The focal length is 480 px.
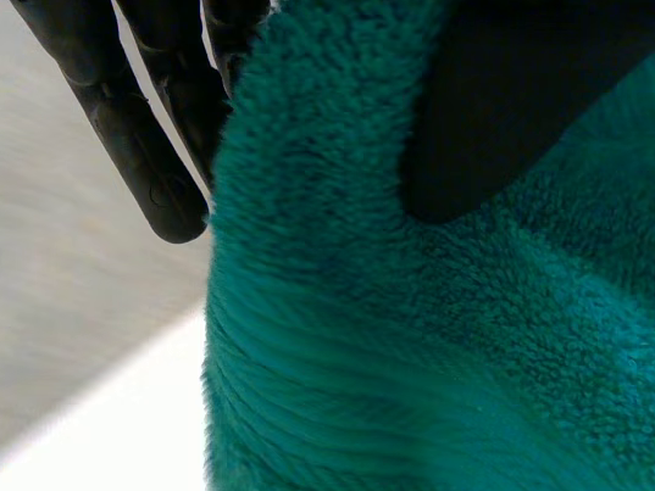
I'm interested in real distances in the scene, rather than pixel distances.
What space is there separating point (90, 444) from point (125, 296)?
148mm

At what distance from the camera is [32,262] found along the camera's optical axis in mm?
453

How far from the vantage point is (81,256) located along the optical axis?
47.7 cm

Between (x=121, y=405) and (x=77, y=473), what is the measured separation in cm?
7.2

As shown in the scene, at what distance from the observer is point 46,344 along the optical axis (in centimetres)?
47.3

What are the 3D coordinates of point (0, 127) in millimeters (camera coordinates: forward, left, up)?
(418, 299, 108)

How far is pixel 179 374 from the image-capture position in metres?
0.493

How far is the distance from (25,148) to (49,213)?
0.215ft

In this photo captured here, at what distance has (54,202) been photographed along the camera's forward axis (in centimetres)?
45.5

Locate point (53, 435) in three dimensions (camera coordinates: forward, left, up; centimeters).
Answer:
(46.7, 27.4, -19.0)

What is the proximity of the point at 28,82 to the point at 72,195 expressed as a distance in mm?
111

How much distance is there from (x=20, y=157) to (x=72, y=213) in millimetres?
70

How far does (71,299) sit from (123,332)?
0.066 metres

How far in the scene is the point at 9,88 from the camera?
417 mm

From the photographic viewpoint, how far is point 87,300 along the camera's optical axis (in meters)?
0.489

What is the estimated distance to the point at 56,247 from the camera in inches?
18.24

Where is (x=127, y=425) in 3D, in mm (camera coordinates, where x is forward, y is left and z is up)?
(449, 190, -172)

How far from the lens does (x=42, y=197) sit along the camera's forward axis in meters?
0.448
